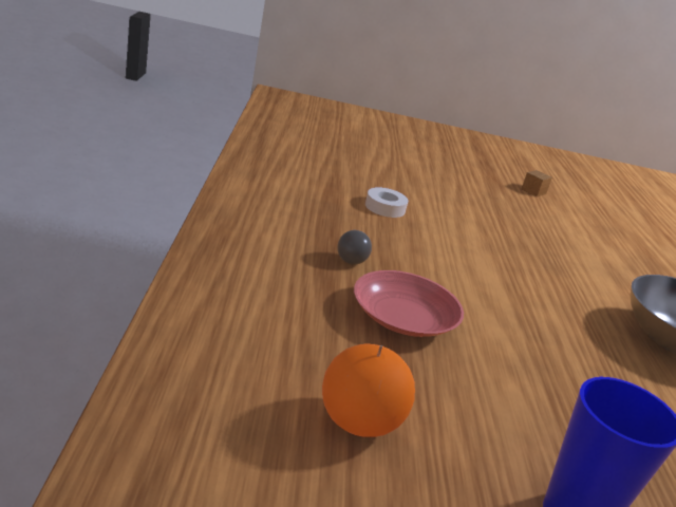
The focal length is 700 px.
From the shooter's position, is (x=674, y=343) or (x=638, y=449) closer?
(x=638, y=449)

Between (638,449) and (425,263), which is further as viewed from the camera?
(425,263)

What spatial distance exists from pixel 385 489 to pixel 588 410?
0.552 ft

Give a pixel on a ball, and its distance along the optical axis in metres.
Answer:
[354, 247], 0.840 metres

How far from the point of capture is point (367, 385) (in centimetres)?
56.2

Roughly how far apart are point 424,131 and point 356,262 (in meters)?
0.649

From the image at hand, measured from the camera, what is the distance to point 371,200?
101.7 cm

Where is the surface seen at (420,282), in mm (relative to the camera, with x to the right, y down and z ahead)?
(97, 34, 822)

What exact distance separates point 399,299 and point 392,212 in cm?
23.4

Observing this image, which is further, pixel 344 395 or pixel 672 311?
pixel 672 311

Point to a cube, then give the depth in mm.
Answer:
(537, 183), 1215 mm

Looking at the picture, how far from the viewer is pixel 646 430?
1.783 ft

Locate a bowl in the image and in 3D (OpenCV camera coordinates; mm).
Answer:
(408, 303), at (81, 58, 804)

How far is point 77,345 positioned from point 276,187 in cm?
92.2

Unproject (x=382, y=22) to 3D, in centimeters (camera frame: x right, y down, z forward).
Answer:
(9.0, -46.5, 141.0)

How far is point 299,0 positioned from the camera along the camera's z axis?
1396mm

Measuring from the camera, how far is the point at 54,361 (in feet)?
5.355

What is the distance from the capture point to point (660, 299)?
909 millimetres

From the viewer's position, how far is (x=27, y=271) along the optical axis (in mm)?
1924

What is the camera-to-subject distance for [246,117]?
1.270 m
